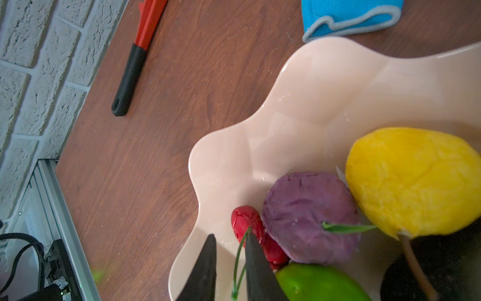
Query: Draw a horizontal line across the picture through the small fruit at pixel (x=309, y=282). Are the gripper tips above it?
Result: Yes.
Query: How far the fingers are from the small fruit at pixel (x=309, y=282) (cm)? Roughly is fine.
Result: About 5 centimetres.
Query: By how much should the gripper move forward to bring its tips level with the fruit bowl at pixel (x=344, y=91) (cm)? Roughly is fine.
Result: About 5 centimetres.
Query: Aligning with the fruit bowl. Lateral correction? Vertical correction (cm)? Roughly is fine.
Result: Right: 7 centimetres, up: 7 centimetres.
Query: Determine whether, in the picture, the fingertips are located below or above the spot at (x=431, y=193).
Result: Below.
